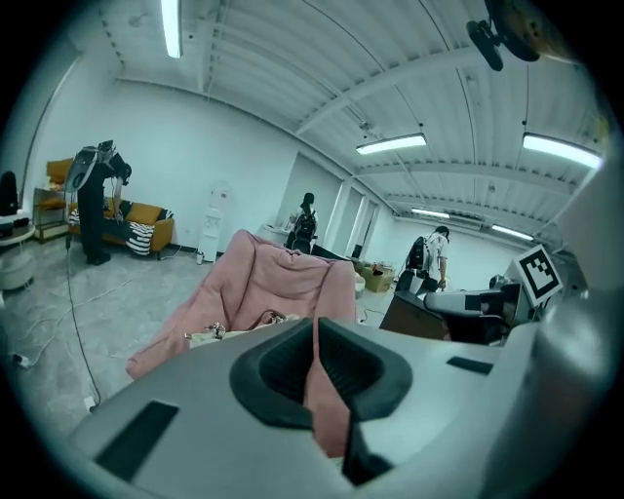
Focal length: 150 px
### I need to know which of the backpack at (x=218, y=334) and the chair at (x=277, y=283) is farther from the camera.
The chair

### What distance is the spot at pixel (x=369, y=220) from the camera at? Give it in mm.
4688 millimetres

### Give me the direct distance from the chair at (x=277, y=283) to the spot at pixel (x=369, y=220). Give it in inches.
183.3 inches

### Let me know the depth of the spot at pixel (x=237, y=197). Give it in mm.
2303 millimetres

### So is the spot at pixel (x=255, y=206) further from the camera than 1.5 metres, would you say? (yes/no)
Yes

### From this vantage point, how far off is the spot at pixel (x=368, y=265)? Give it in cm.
379.6 centimetres

